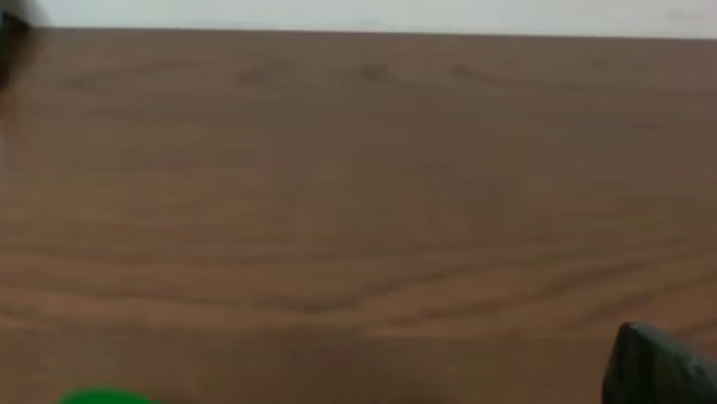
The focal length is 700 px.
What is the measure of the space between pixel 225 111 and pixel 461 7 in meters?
0.246

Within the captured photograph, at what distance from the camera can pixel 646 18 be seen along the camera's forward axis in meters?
0.642

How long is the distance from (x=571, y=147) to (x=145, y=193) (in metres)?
0.278

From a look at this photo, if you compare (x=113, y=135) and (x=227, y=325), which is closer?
(x=227, y=325)

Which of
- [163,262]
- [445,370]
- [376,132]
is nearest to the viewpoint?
[445,370]

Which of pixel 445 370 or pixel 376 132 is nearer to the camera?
pixel 445 370

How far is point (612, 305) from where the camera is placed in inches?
14.54

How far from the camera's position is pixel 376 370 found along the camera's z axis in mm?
318

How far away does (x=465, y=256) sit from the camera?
0.387m

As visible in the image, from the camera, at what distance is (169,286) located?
342 millimetres

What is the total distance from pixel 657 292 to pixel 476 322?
0.099m

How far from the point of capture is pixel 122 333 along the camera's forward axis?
31.5cm

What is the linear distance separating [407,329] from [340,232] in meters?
0.074

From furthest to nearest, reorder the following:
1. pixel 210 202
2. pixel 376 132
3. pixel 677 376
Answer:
pixel 376 132 > pixel 210 202 > pixel 677 376

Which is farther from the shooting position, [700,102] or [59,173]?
[700,102]

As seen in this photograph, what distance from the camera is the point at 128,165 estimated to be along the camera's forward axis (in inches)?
16.54

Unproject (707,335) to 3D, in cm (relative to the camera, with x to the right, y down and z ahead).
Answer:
(15.8, 6.0, 35.9)

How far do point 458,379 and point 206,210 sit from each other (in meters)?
0.163

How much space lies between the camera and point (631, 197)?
0.447 metres

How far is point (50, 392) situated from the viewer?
0.933 feet

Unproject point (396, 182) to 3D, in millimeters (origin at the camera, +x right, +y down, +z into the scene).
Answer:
(21, -13, 434)

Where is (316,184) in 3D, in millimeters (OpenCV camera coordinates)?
(-26, -11, 424)

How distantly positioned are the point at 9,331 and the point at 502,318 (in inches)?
9.03
